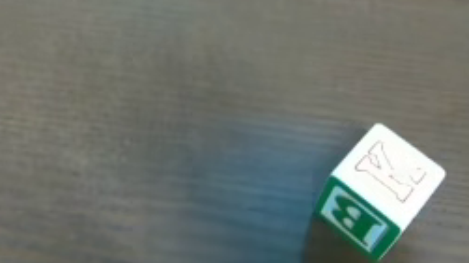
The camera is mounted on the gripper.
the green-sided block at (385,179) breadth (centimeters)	3
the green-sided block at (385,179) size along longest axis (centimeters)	4
